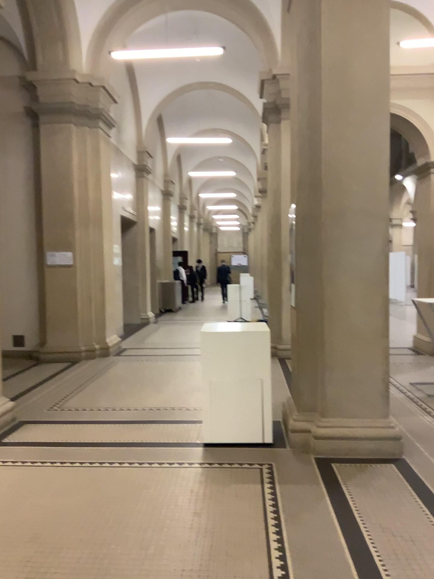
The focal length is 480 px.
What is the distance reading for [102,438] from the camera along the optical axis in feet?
13.7

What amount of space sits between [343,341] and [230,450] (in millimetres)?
1294

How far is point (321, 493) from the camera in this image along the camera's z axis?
10.5ft

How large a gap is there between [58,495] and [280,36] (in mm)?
4020

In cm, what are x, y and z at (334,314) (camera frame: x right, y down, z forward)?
(98, 26, 395)

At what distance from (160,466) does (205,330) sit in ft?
3.87

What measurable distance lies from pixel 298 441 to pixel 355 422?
49 centimetres

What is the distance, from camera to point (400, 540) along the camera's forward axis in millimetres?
2660

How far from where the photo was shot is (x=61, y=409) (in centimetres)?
491

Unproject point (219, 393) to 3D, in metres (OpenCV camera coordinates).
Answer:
(0.03, 0.95, 4.11)

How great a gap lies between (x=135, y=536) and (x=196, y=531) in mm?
349

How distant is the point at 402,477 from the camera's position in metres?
3.42

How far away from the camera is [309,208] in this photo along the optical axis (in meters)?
3.96

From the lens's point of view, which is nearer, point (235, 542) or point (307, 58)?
point (235, 542)

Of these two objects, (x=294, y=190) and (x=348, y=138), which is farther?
(x=294, y=190)

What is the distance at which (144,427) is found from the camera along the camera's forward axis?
4453mm

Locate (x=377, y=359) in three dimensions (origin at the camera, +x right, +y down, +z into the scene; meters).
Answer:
(1.34, 0.64, 3.98)

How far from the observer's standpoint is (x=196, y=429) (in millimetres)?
4375

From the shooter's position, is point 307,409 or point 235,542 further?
point 307,409

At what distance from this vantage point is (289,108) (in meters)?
4.14

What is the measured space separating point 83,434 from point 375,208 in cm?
319
